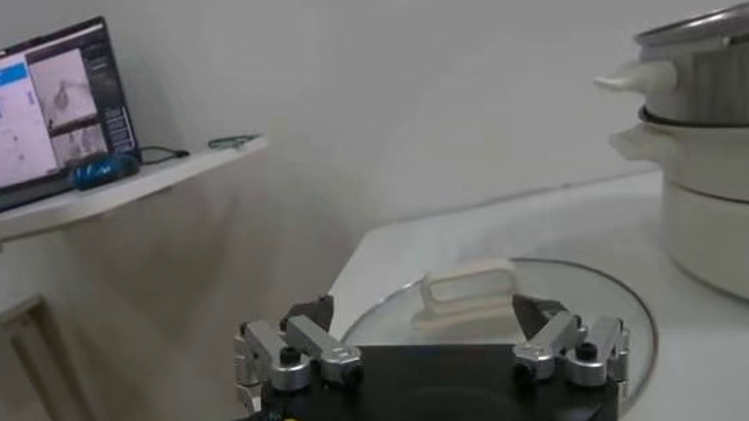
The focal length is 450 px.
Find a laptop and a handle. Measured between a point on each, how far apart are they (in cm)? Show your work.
Laptop: at (45, 110), depth ≈ 78.0 cm
Handle: at (646, 79), depth ≈ 34.7 cm
Difference across the image ≈ 82.3 cm
Depth difference = 78.0 − 34.7 = 43.3 cm
Distance = √(difference across the image² + depth difference²) = √(82.3² + 43.3²) = 93.0 cm
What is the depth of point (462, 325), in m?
0.409
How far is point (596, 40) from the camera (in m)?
0.667
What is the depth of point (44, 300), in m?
1.041
